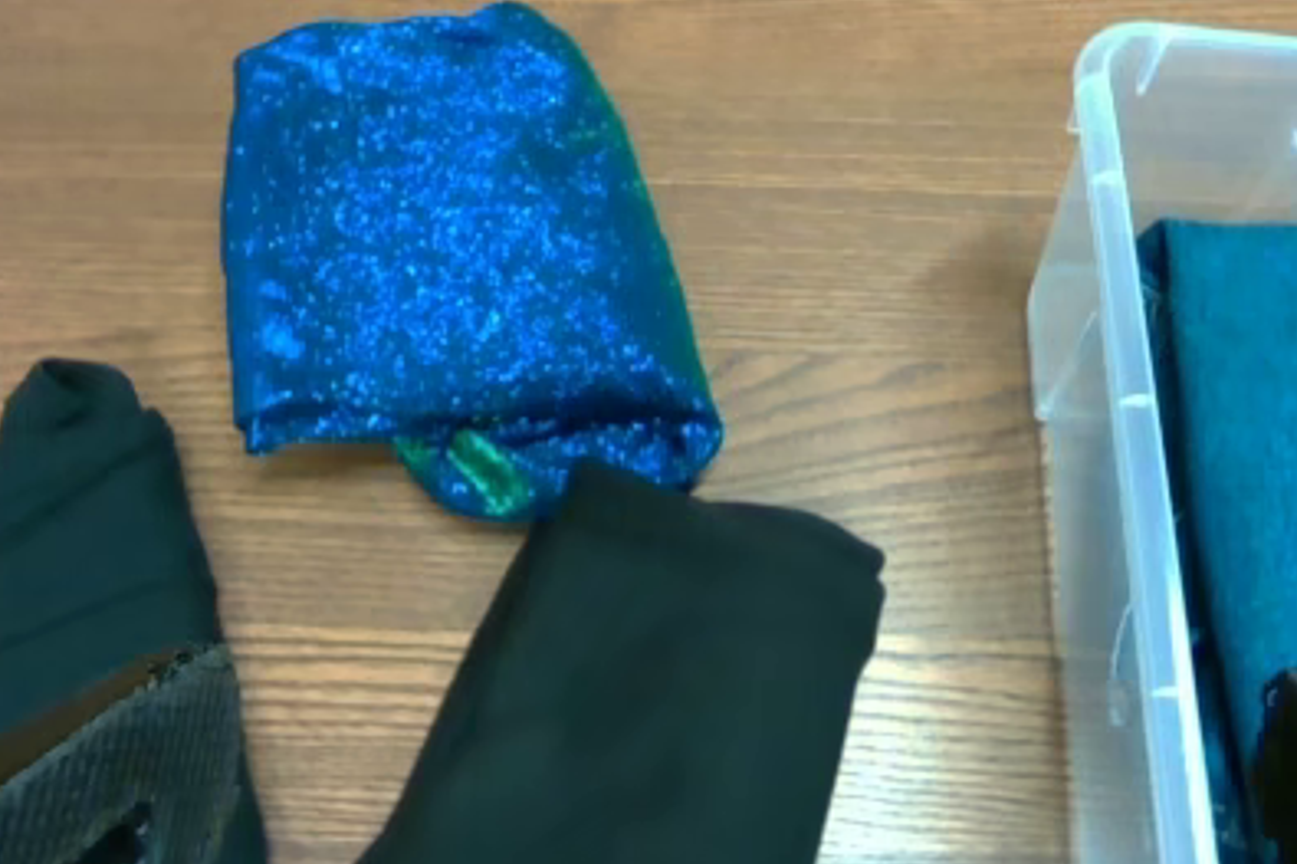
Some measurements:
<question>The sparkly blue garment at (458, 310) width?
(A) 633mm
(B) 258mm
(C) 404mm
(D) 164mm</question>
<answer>(D)</answer>
